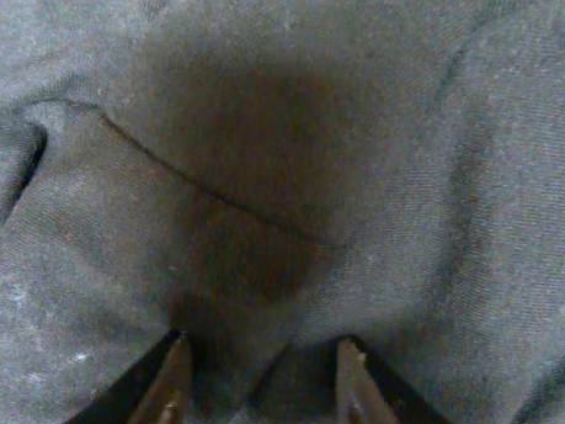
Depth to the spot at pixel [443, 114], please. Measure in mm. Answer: Close to 78 millimetres.
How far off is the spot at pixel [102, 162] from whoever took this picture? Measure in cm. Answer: Roughly 8.2 centimetres.
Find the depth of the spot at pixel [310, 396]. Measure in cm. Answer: 9.5 centimetres, roughly.
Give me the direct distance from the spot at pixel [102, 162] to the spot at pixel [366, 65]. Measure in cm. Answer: The distance is about 5.6 centimetres.
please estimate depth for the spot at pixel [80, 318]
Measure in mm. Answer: Estimated at 88 millimetres.
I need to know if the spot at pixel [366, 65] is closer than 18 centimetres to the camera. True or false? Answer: true
